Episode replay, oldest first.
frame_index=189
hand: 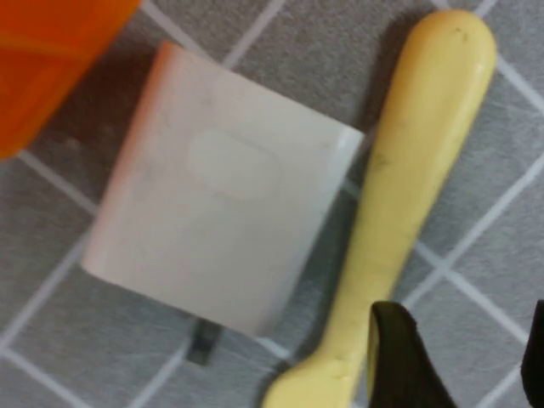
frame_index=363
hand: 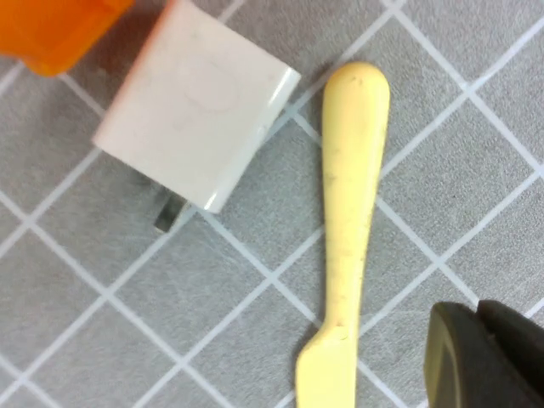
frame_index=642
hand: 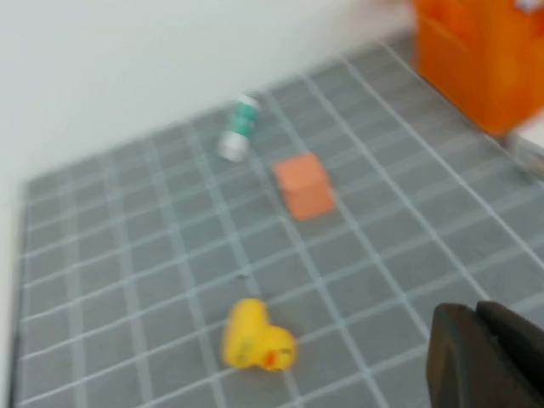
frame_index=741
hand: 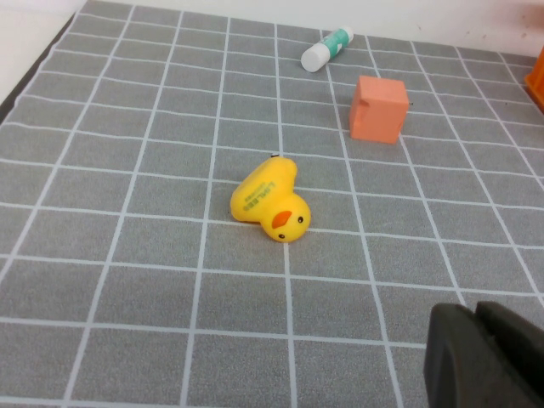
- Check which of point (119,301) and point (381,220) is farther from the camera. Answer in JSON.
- {"estimate": "point (381,220)"}
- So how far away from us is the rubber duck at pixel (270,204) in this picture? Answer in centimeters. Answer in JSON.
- {"estimate_cm": 29.8}
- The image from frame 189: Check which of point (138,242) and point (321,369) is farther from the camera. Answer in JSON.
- {"estimate": "point (321,369)"}
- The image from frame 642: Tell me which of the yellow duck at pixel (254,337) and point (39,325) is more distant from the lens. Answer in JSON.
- {"estimate": "point (39,325)"}
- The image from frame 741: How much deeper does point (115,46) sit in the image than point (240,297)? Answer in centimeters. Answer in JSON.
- {"estimate_cm": 18.5}
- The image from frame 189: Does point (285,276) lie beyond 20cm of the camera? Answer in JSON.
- {"estimate": false}
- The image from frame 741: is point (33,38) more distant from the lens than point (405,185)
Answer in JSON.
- {"estimate": true}
